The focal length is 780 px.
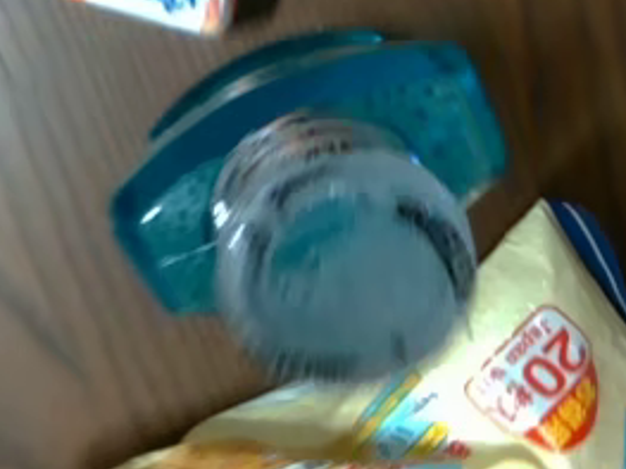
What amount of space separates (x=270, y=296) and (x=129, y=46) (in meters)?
0.181

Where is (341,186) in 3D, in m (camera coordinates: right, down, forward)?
(0.003, -0.006, 0.089)

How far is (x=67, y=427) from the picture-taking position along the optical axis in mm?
283

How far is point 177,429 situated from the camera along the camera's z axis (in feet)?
0.945

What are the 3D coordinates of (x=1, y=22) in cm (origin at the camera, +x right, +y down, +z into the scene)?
(-10.4, -7.0, 24.3)

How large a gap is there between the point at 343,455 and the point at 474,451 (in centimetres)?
4.0

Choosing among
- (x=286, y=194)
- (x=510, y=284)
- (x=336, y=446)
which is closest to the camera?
(x=286, y=194)

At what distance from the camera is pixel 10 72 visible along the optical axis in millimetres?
247

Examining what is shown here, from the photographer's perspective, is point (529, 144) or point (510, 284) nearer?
point (510, 284)

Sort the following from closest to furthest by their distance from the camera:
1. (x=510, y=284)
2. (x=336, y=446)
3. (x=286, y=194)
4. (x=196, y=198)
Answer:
1. (x=286, y=194)
2. (x=196, y=198)
3. (x=510, y=284)
4. (x=336, y=446)

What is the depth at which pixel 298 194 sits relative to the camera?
0.295ft

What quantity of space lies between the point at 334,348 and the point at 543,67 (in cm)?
20.1

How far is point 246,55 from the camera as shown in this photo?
25.4 cm

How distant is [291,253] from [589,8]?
21.2 cm

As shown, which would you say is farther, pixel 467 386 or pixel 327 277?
pixel 467 386

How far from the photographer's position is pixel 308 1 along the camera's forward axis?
25.2 cm

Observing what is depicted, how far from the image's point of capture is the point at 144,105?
0.836ft

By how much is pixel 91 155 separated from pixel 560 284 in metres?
0.154

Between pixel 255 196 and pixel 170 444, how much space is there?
21.6cm

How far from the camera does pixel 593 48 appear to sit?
267mm

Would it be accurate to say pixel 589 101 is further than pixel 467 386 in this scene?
Yes

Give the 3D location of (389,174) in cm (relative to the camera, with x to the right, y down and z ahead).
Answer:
(0.8, -0.7, 8.9)

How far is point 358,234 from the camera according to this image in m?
0.090
